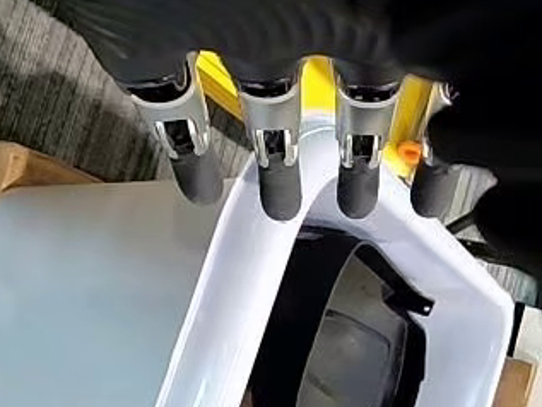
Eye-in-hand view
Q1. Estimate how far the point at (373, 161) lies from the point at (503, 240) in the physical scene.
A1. 3.7 in

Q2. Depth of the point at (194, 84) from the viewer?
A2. 4.9 in

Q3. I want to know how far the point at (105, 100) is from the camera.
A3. 24.4 in

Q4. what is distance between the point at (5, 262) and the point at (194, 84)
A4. 10.5 in

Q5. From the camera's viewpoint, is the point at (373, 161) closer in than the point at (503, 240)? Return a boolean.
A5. false

